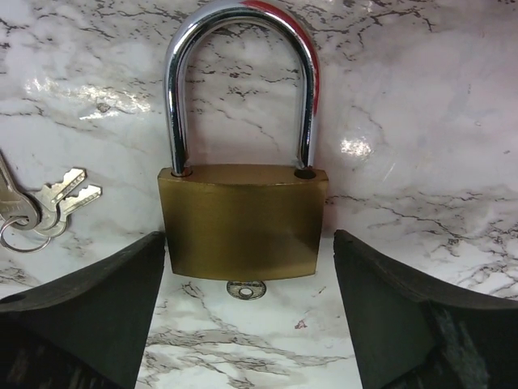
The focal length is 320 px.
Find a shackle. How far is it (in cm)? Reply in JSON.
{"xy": [218, 14], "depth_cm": 9.8}
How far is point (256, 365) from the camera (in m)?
0.210
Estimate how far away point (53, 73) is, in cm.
11.3
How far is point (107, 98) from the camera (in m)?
0.118
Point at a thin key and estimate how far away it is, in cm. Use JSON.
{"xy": [14, 204], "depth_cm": 13.8}
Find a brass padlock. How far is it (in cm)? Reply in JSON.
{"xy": [241, 222], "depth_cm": 12.7}
